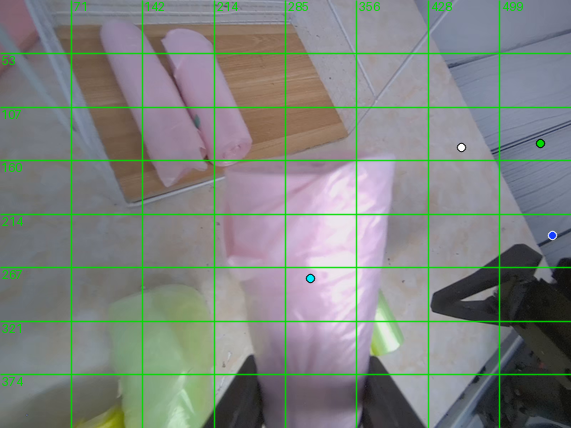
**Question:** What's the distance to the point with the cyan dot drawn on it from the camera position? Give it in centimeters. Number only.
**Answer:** 6.1

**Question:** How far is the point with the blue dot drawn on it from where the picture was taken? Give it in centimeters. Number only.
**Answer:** 48.2

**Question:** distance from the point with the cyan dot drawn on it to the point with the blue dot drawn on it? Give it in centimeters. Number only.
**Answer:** 72.2

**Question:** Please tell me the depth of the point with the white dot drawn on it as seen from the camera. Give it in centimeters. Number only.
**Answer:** 46.3

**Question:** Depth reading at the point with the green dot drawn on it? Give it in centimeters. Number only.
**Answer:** 45.8

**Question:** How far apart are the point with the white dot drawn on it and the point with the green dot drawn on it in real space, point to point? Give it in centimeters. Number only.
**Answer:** 16.9

